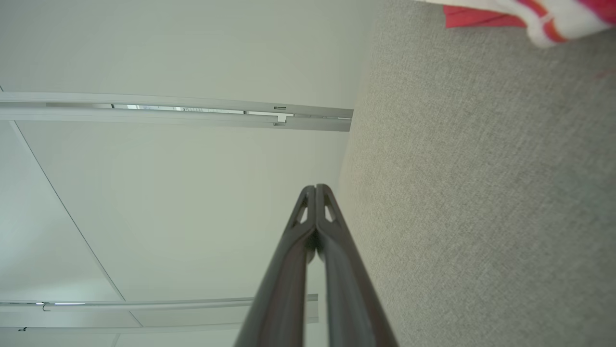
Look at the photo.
depth reading for the surface at (294, 263) ... 69 mm
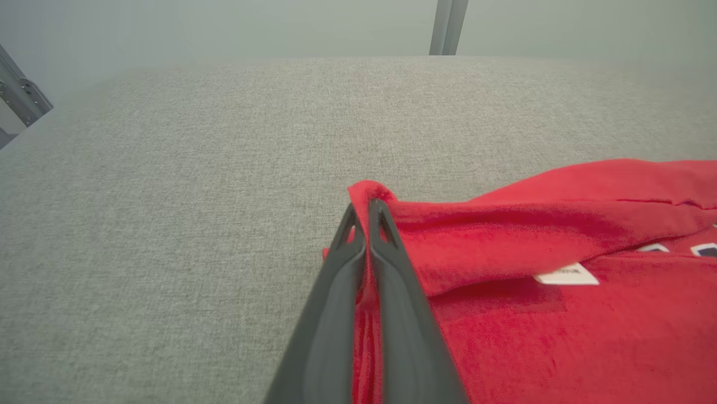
depth reading for the surface at (234, 281) ... 134 mm
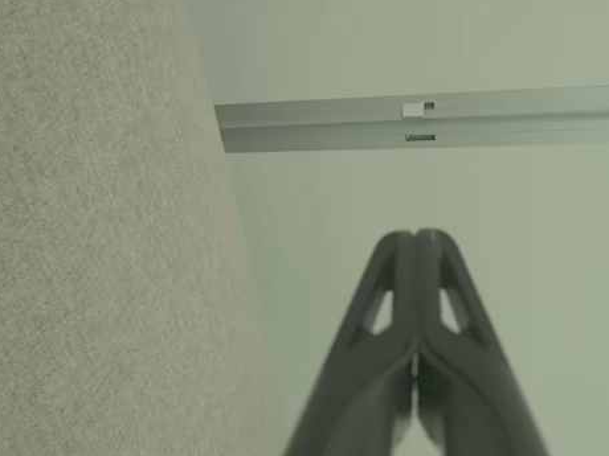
depth reading for the surface at (581, 131) ... 681 mm
